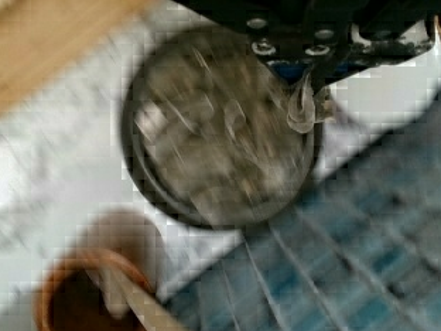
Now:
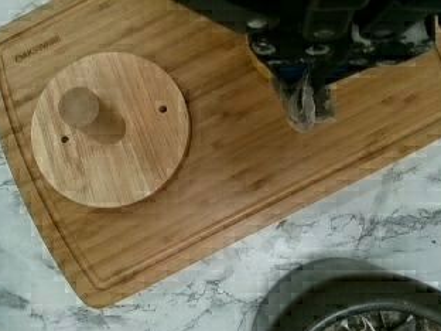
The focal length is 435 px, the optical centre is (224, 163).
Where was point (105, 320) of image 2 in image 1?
[3, 133]
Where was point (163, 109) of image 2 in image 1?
out of view
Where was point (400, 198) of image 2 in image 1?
out of view
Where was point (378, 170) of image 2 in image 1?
out of view
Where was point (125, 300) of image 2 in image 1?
[17, 114]
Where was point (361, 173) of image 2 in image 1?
out of view
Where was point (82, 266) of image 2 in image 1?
out of view
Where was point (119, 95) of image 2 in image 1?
out of view
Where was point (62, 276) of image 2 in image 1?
out of view
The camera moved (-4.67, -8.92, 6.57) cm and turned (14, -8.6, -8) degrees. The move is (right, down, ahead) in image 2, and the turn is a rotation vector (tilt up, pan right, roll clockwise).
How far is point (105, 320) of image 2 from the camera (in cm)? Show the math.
Same point in image 1: (3, 133)
Lens distortion: small
With the camera's turn undone = (3, 133) rotated by (-14, 8.6, 8) degrees = (78, 214)
Parallax in y = 214 - 320 = -106 px
Pixels from centre = 214 - 163 = 51 px
Depth = (focal length * move down - pixels from centre * move ahead) / parallax = (435 * (-8.92) - 51 * 6.57) / (-106) = (-3880.2 - 335.07) / (-106) = -4215.27 / (-106) = 39.8 cm
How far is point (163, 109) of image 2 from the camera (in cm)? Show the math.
Same point in image 1: out of view, so can't triangulate
Depth by eye ≈ 38.9 cm
